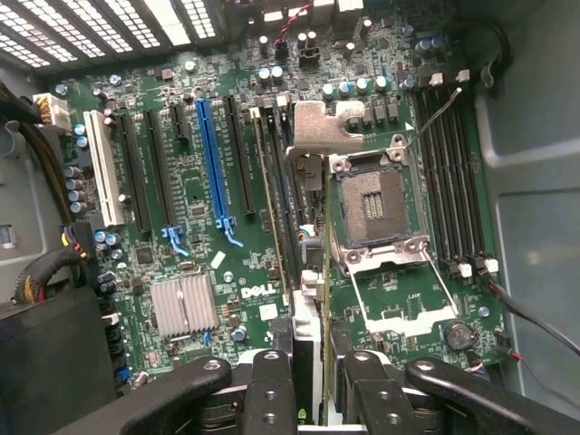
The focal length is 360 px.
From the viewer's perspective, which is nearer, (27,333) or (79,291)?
(27,333)

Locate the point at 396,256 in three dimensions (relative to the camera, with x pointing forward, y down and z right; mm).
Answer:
(270, 27, 81)

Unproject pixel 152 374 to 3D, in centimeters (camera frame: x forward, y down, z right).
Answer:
(28.1, 12.1, -10.8)

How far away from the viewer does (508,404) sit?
8.4 centimetres

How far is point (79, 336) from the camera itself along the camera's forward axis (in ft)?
0.74

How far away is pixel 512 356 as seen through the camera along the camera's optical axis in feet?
0.87

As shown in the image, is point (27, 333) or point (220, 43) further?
point (220, 43)

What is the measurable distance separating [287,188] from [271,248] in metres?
0.05

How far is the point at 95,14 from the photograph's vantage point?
210 millimetres

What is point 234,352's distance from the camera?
28.2cm

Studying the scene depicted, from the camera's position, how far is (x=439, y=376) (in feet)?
0.32

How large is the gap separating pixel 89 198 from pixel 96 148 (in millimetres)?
41

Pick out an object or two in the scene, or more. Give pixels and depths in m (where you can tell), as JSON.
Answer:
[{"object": "green motherboard", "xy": [181, 181], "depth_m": 0.276}, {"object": "black box", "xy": [44, 362], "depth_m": 0.193}, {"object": "open processor socket", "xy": [372, 204], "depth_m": 0.277}, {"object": "gpu", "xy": [306, 318]}]

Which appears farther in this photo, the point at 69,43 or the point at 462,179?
the point at 462,179

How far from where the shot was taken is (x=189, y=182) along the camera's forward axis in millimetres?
276

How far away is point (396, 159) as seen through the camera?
271 millimetres

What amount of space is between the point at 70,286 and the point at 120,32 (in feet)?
0.59

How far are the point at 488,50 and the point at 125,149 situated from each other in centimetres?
27.4
